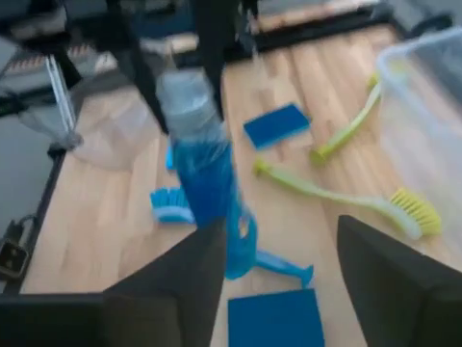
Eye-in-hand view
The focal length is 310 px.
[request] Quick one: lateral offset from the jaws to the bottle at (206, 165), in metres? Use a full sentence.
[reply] For the fingers to line up with the bottle at (206, 165), the hand should shift 0.041 metres to the left.
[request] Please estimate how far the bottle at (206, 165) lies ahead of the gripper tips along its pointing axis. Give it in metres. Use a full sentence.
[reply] The gripper's remaining advance to be level with the bottle at (206, 165) is 0.090 metres.
